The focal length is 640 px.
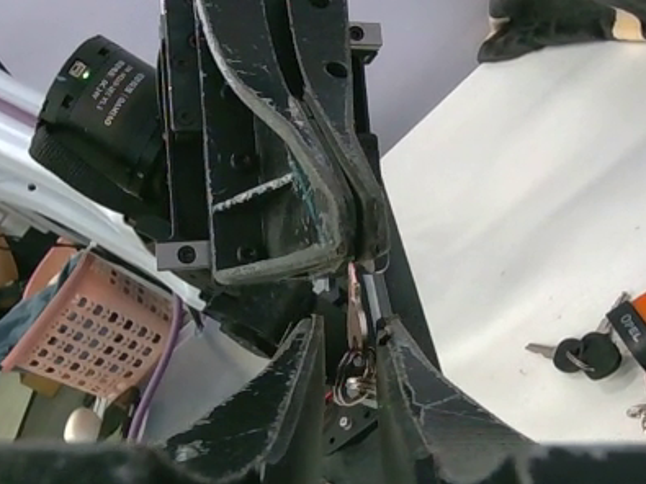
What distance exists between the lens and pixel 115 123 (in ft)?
0.89

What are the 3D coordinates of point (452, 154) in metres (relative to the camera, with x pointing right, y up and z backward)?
(0.133, 0.089, -0.651)

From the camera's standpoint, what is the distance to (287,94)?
0.18 m

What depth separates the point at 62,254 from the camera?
1.07 meters

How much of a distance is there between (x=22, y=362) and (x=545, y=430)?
711mm

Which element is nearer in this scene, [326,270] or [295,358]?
[295,358]

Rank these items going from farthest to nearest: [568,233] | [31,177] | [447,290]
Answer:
[447,290] > [568,233] > [31,177]

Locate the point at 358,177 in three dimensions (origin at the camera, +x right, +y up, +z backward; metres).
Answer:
(0.009, 0.015, -0.148)

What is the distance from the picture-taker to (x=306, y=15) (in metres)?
0.21

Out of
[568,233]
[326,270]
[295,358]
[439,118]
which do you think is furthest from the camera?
[439,118]

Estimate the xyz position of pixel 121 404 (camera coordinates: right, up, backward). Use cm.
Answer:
(-28.3, -23.1, -91.2)

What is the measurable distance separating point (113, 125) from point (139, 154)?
0.02 m

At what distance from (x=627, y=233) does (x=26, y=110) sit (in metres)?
0.39

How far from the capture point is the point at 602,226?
0.44 meters

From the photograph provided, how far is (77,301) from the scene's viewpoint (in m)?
0.84

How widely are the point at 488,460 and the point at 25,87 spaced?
0.41 meters

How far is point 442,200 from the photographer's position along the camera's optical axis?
0.62 meters

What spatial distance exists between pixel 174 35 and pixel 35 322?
0.73 meters

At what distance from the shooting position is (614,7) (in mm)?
501

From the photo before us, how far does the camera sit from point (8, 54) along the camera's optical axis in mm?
723

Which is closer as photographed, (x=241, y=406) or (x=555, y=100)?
(x=241, y=406)

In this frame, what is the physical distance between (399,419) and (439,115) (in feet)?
2.17

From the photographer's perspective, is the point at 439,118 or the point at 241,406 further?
the point at 439,118
